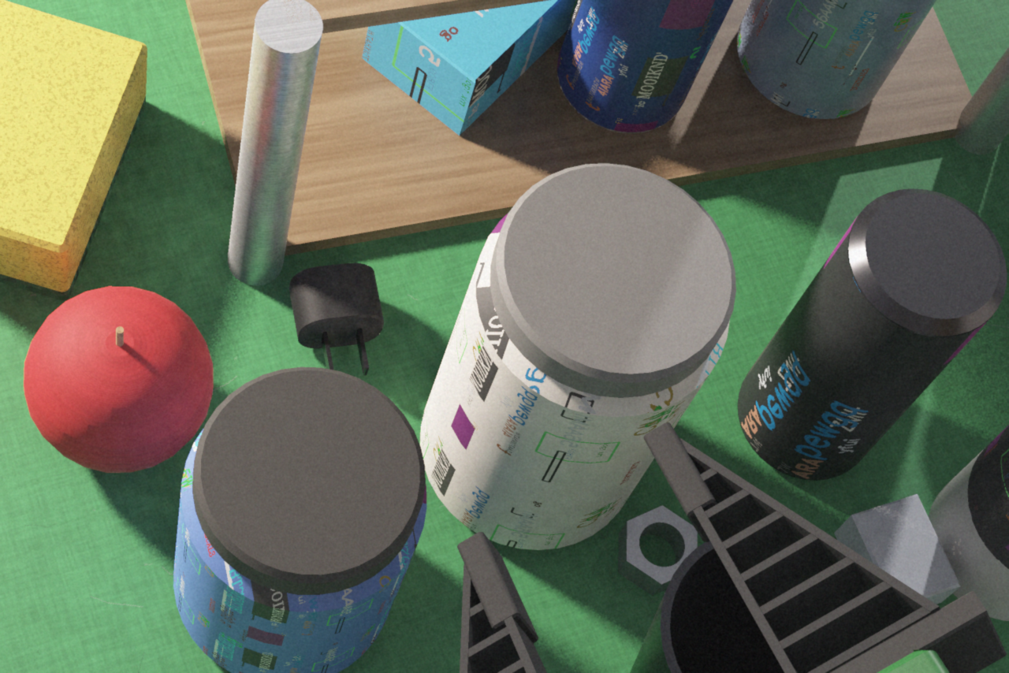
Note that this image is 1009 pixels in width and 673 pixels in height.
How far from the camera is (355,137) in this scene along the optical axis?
2.489 ft

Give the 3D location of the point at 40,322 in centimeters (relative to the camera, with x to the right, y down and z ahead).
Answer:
(-16.6, -0.5, 71.2)

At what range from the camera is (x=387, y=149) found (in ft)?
2.490

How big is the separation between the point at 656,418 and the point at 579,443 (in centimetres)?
2.6

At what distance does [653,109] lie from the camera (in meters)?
0.762

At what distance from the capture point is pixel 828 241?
0.786m

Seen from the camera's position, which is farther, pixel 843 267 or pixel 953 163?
pixel 953 163

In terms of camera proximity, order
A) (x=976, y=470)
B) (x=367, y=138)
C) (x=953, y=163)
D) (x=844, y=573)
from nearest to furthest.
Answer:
1. (x=844, y=573)
2. (x=976, y=470)
3. (x=367, y=138)
4. (x=953, y=163)

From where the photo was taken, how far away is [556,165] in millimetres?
769

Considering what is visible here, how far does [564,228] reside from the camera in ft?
1.954

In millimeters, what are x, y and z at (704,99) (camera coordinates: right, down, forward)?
(80, -95, 795)

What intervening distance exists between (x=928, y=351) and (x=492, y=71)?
205mm

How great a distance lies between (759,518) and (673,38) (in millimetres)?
338

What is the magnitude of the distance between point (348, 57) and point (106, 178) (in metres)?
0.113

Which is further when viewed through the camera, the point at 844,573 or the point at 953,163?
the point at 953,163

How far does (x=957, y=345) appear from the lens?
635mm

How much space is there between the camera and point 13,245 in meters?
0.686

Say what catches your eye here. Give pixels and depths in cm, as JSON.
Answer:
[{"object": "jar", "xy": [297, 522], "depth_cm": 58.2}, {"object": "block", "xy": [902, 546], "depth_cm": 71.1}]
